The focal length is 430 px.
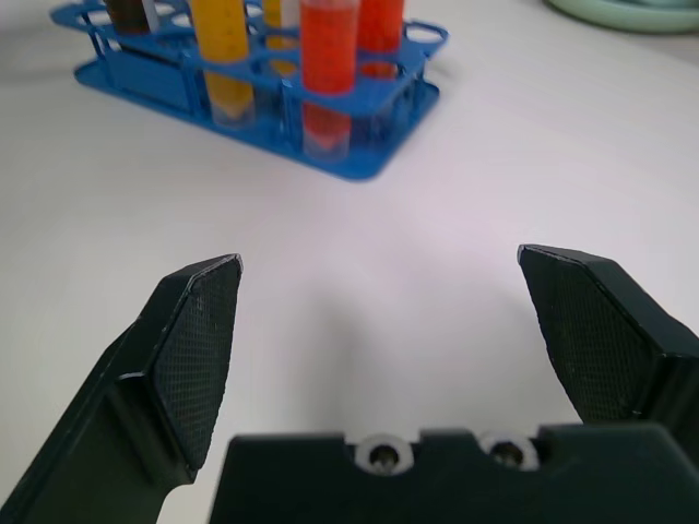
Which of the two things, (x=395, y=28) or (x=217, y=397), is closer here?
(x=217, y=397)

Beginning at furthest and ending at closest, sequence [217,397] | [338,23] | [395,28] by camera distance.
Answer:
[395,28] → [338,23] → [217,397]

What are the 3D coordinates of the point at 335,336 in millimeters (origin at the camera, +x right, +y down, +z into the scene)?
(-4, 30, 170)

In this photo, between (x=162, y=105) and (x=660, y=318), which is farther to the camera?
(x=162, y=105)

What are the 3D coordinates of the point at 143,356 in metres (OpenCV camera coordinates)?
(-0.029, 0.014, 0.062)

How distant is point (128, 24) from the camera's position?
26.2 cm

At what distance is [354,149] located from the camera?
25.4cm

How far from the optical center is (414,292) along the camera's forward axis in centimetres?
18.6

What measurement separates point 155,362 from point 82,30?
291 millimetres

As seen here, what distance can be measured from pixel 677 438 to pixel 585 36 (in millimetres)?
419

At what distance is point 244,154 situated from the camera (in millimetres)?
255

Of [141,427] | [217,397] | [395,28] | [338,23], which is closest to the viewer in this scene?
[141,427]

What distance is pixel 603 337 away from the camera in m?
0.072

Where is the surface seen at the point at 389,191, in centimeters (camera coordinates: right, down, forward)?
(2.4, -3.7, 23.5)

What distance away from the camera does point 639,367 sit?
64mm

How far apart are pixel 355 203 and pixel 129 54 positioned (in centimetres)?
16.8

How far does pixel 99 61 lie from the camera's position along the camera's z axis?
274 millimetres

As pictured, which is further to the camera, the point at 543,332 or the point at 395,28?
the point at 395,28

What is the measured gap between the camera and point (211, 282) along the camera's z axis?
0.084 m

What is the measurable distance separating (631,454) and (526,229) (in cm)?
17.9

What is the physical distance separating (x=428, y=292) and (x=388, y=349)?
3.4 centimetres

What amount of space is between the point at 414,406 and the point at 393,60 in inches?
7.60

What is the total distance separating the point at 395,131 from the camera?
0.874 ft
